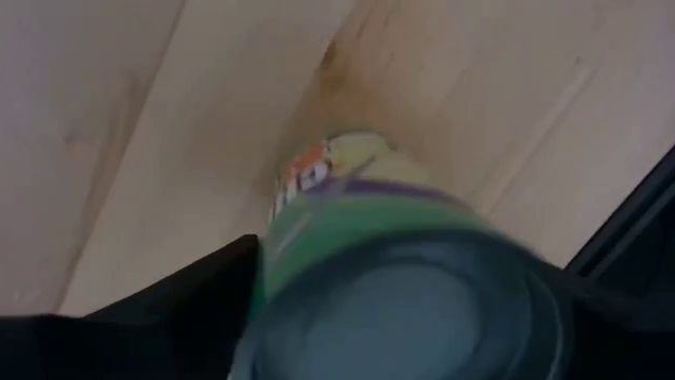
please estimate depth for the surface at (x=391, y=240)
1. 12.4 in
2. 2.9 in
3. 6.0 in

2

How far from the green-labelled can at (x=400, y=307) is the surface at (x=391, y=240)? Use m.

0.018 m

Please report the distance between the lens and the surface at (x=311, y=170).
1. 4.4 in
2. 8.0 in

1

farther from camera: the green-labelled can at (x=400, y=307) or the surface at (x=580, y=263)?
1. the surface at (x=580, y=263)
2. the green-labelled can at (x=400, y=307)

1

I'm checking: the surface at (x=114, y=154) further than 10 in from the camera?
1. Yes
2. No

2

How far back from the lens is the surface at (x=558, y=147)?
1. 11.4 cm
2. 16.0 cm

2

